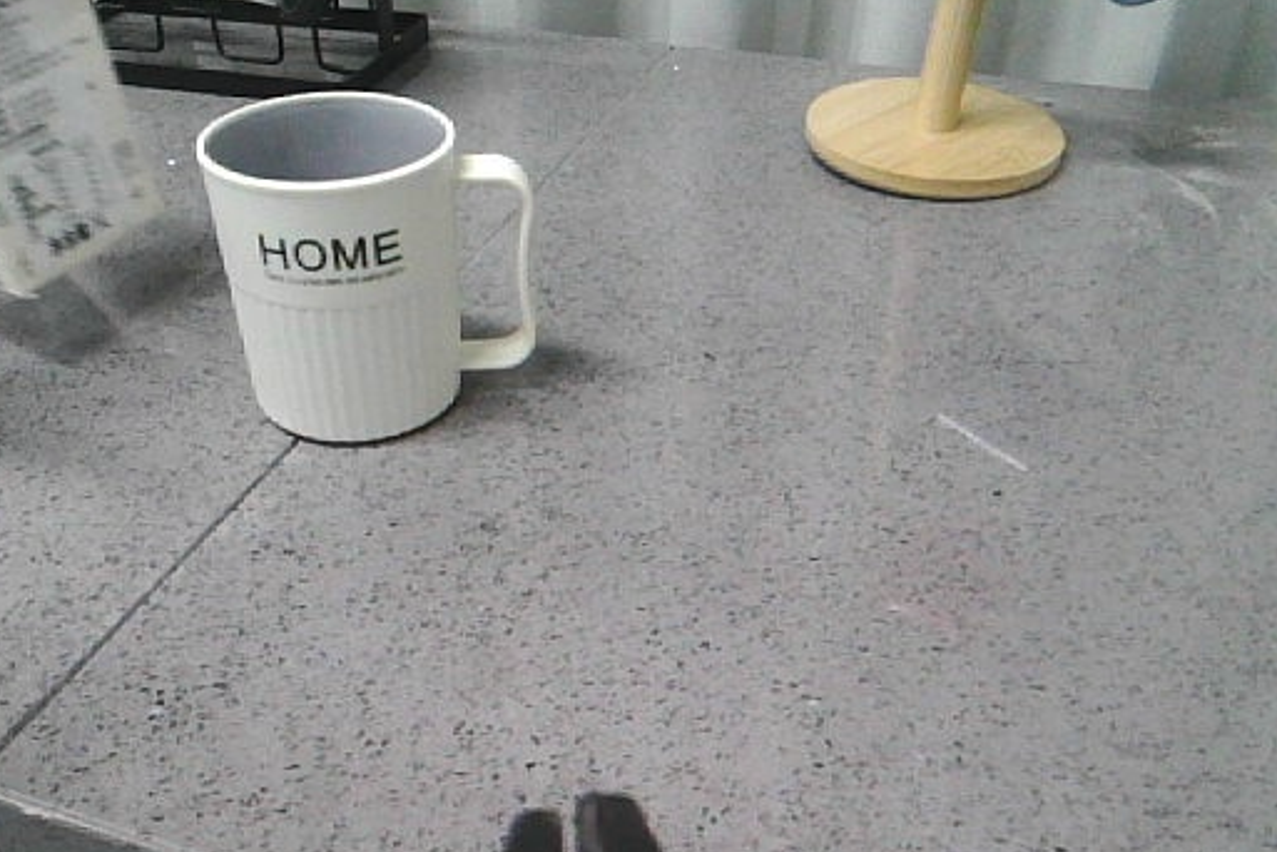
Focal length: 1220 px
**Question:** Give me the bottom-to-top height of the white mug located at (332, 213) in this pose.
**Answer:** About 9.7 cm.

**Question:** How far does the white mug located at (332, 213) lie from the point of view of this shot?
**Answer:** About 37.2 cm.

